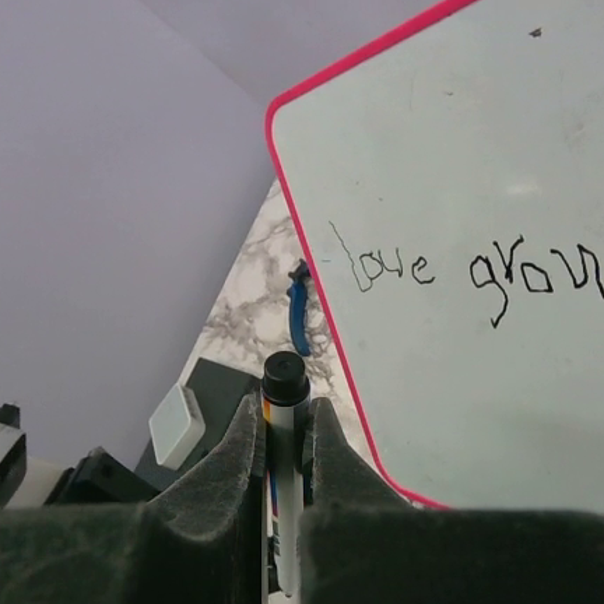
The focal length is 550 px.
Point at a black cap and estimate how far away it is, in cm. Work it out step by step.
Location: (284, 382)
Edge pixels: (285, 351), (285, 404)
Size in the image = 404 − 351 = 53 px
Actual size ≈ 1.1 cm
Depth = focal length × actual size / size in the image = 550 × 1.1 / 53 = 11.4 cm
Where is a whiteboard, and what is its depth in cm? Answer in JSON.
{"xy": [520, 181], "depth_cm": 21.6}
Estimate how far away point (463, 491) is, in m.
0.34
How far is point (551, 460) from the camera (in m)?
0.27
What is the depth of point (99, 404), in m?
0.81
